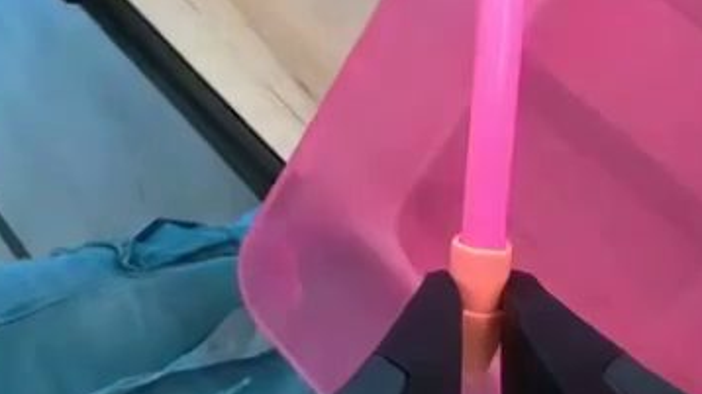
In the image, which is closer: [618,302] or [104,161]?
[618,302]

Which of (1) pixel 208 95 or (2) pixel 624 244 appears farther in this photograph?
(1) pixel 208 95

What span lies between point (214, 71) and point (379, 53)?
0.271ft

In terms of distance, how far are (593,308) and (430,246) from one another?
0.059 m

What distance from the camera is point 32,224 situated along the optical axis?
6.084ft

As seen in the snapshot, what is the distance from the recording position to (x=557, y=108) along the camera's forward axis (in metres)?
0.188

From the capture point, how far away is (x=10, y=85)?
70.16 inches

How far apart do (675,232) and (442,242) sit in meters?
0.077

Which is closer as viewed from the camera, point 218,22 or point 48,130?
point 218,22

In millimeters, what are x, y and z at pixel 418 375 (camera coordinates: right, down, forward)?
(8, 20, 70)

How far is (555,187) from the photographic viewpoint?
19.3 cm

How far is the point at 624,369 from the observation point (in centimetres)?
6.9

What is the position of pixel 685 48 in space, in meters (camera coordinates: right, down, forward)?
(0.091, -0.041, 0.164)

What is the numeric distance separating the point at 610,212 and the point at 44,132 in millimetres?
1772

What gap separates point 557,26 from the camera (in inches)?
7.23

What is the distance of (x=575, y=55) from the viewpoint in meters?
0.182

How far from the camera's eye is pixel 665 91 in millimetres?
169

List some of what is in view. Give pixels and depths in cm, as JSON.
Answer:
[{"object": "pink pencil", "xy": [493, 55], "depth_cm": 9.7}]
